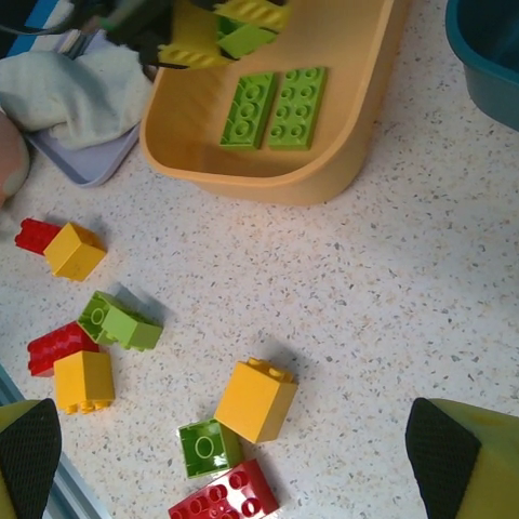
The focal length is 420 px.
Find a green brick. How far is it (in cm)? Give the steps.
Pixel: (297, 105)
Edge pixels: (287, 150), (306, 68)
Span in the image = √((306 - 287)² + (150 - 68)²) = 84 px
True span ≈ 6.5 cm
Distance from the camera = focal length · true span / span in the image = 420 · 6.5 / 84 = 32.5 cm
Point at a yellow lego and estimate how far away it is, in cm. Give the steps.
Pixel: (260, 394)
Edge pixels: (241, 436), (272, 366)
Span in the image = √((272 - 241)² + (436 - 366)²) = 77 px
True span ≈ 4.4 cm
Distance from the camera = focal length · true span / span in the image = 420 · 4.4 / 77 = 24.0 cm
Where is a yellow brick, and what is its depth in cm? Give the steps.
Pixel: (84, 383)
Edge pixels: (81, 351), (86, 412)
Span in the image = √((86 - 81)² + (412 - 351)²) = 61 px
True span ≈ 4.5 cm
Distance from the camera = focal length · true span / span in the image = 420 · 4.5 / 61 = 31.0 cm
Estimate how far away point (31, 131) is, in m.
0.478
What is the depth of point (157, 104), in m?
0.309
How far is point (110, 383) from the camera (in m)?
0.340
